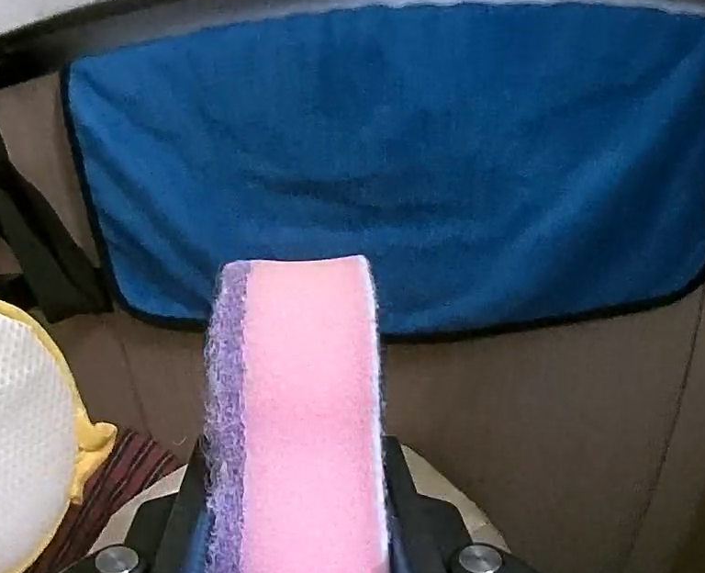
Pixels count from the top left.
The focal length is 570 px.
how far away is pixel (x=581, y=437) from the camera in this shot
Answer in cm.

33.0 cm

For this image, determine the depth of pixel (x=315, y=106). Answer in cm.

26.3 cm

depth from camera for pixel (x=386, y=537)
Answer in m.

0.086 m

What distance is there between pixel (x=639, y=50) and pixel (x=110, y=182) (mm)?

284 mm

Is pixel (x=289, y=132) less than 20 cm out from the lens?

no

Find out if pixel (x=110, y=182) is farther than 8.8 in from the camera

yes

